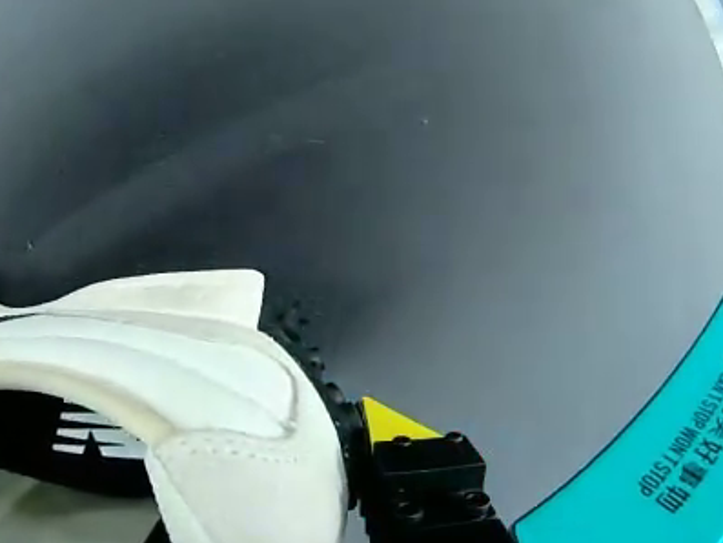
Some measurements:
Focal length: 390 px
measured distance the surface at (x=66, y=208) to the surface at (x=478, y=319): 20cm
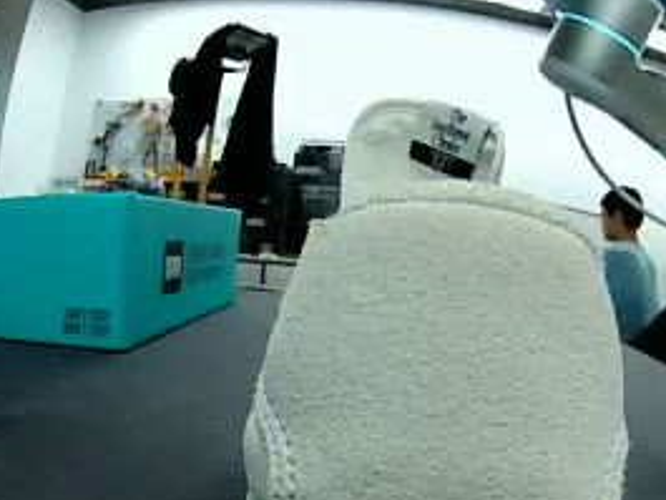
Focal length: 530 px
measured distance the surface at (x=322, y=1) to the surface at (x=126, y=36): 140cm
